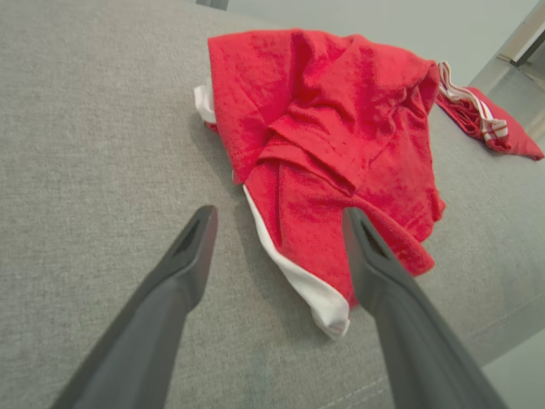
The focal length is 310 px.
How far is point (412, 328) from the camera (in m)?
0.063
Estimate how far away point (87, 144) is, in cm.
18.1
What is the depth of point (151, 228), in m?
0.167
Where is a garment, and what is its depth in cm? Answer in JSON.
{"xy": [329, 140], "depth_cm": 18.0}
